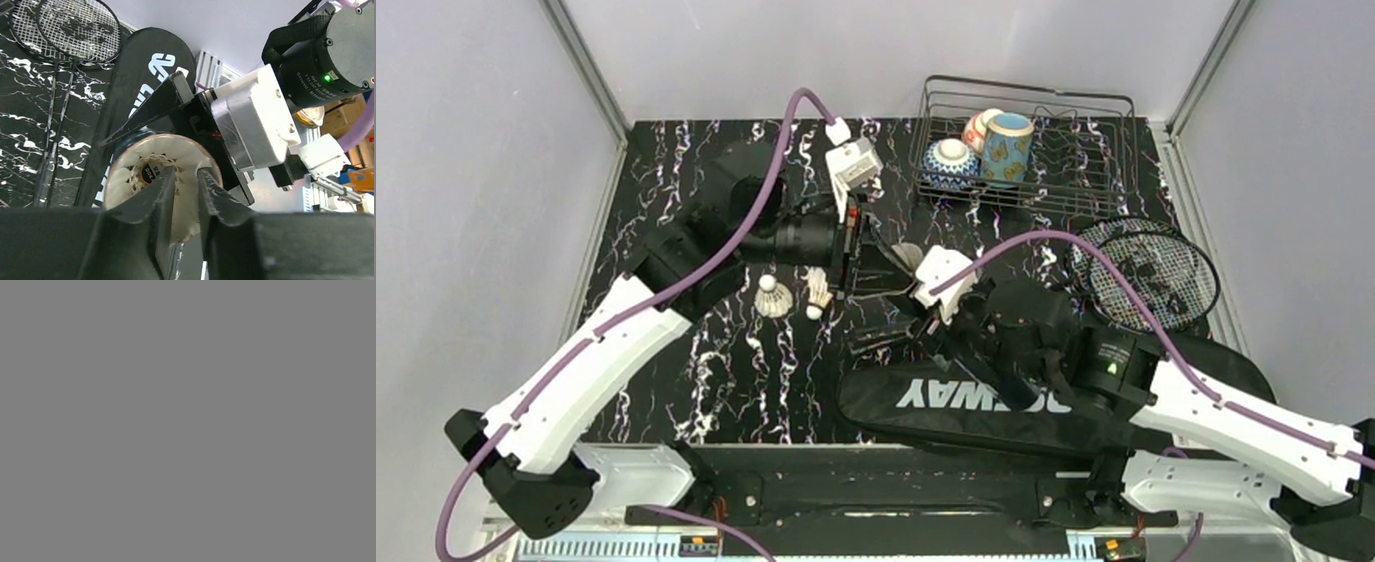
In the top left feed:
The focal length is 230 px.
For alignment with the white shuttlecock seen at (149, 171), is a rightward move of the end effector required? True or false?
false

